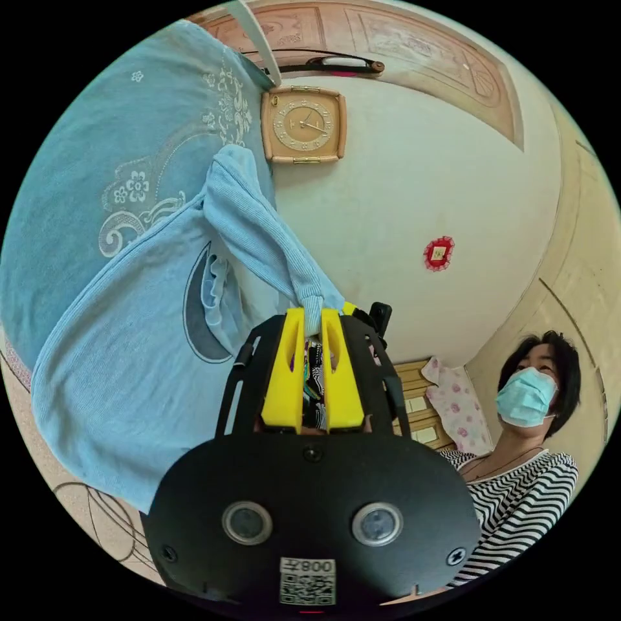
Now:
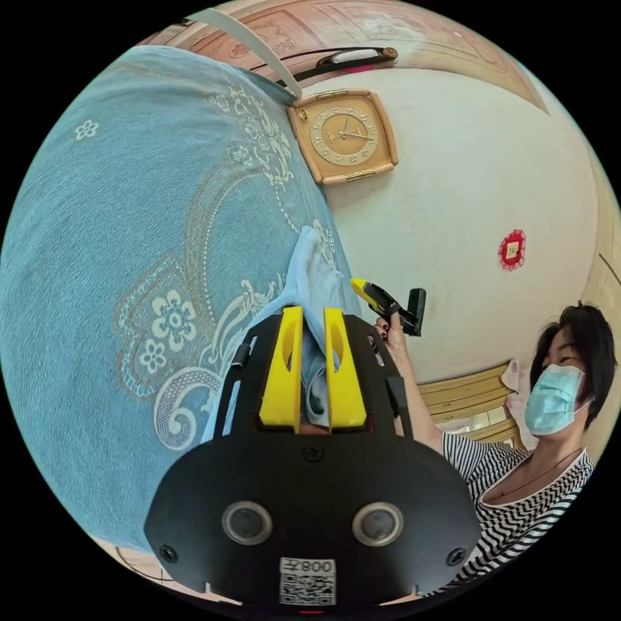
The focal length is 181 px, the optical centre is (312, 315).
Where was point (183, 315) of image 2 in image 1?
[142, 186]
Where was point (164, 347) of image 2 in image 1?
[127, 195]
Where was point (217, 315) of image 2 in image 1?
[159, 198]
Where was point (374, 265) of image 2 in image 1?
[305, 243]
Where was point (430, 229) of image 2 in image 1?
[361, 219]
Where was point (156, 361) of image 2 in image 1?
[120, 198]
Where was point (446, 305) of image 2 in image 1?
[369, 292]
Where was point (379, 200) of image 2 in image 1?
[319, 186]
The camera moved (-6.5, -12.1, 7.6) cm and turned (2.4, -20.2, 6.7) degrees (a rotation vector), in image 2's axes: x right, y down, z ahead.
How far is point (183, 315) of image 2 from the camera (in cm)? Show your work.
Match in image 1: (142, 186)
Lens distortion: too large to triangulate
Estimated depth ~ 11.2 cm
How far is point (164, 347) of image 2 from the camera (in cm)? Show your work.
Match in image 1: (127, 195)
Lens distortion: too large to triangulate
Estimated depth ~ 9.4 cm
